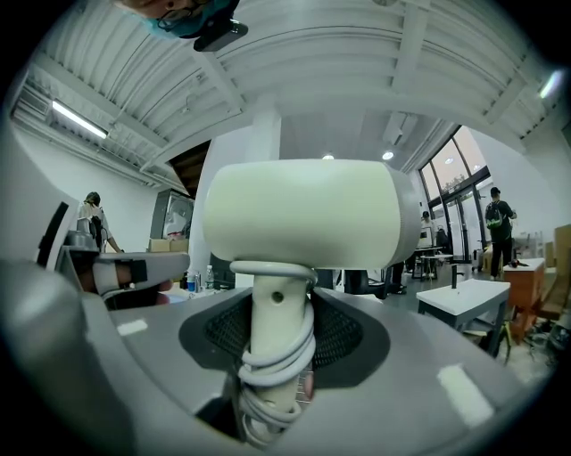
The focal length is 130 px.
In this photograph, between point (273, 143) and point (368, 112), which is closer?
point (273, 143)

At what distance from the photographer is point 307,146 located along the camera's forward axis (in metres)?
5.58

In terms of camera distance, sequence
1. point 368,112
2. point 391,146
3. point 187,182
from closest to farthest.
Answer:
point 187,182 < point 368,112 < point 391,146

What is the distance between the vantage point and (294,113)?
52.26 inches

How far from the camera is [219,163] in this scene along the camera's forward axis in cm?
150.5

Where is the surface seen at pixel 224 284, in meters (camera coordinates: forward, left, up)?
(1.241, 0.621, -0.625)

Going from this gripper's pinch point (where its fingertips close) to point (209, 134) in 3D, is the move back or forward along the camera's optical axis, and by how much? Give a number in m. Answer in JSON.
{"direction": "forward", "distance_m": 1.483}

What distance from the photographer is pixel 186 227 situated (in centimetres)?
205.7

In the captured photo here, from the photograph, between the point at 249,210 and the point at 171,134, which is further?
the point at 171,134

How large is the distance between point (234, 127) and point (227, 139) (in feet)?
0.61

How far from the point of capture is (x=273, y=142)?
3.650 ft

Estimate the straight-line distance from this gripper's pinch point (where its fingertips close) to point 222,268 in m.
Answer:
1.40

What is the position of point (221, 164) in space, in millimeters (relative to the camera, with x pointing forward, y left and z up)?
(1495, 782, 731)

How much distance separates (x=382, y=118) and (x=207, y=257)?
6585 mm

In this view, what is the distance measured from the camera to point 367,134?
443.8cm

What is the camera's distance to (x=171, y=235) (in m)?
1.55

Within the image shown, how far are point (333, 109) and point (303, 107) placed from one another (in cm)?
34.3

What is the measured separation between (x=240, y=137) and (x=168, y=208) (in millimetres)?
1573

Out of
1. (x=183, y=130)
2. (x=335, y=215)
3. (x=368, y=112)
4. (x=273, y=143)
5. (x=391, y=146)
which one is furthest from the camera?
(x=391, y=146)

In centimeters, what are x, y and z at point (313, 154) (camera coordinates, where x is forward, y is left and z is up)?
(600.1, -136.3, 332.6)

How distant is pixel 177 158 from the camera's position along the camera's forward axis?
85.32 inches

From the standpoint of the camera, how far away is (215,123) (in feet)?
4.63

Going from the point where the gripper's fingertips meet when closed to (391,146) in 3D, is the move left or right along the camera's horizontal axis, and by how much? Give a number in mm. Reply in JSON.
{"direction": "right", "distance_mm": 4689}

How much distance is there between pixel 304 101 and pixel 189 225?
2.56 metres

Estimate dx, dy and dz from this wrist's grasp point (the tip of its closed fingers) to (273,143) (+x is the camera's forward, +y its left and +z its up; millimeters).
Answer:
(1004, 99, 773)

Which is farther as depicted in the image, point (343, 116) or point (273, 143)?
point (343, 116)

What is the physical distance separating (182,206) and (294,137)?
5143 millimetres
